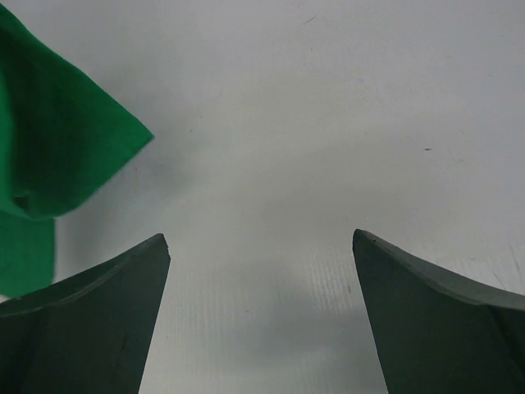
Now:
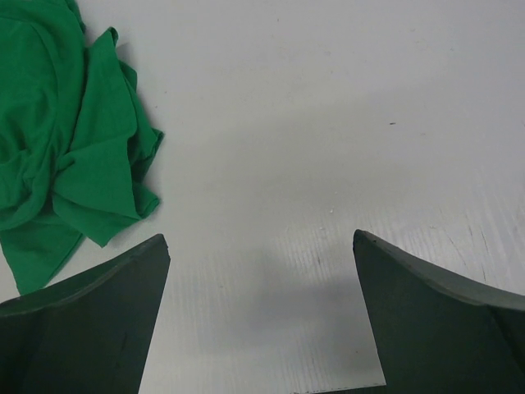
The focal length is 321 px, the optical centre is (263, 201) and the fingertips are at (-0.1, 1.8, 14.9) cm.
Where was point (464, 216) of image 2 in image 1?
[510, 248]
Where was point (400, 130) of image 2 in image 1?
[437, 157]
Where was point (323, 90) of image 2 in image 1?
[355, 116]
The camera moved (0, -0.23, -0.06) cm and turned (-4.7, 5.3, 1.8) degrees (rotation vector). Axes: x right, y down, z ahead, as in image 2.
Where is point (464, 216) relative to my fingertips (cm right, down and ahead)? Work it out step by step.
Match in image 1: (510, 248)
Lens distortion: small
Corrected for the turn = (510, 248) rotated by (4.7, -5.3, -1.8) degrees = (465, 212)
Shift in y = 212 - 216 = -4 px, too small to triangulate
Depth ≈ 22.3 cm
Right of the camera = (x - centre x) * depth / focal length = (464 - 263) * 22.3 / 321 = 14.0 cm
Down from the camera = (y - centre y) * depth / focal length = (216 - 201) * 22.3 / 321 = 1.0 cm
From the fingertips = (right, down, depth) - fingertips = (14.0, 1.0, 22.3) - (-0.1, 1.8, 14.9) = (14.1, -0.8, 7.4) cm
Would closing now pinch that exact spot? no
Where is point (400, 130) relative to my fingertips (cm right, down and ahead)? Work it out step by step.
Match in image 1: (437, 157)
Lens distortion: small
Corrected for the turn = (437, 157) rotated by (4.7, -5.3, -1.8) degrees = (401, 127)
Shift in y = 127 - 130 = -3 px, too small to triangulate
Depth ≈ 24.5 cm
Right of the camera = (x - centre x) * depth / focal length = (400 - 263) * 24.5 / 321 = 10.5 cm
Down from the camera = (y - centre y) * depth / focal length = (130 - 201) * 24.5 / 321 = -5.4 cm
From the fingertips = (right, down, depth) - fingertips = (10.5, -5.4, 24.5) - (-0.1, 1.8, 14.9) = (10.6, -7.2, 9.6) cm
Would closing now pinch that exact spot? no
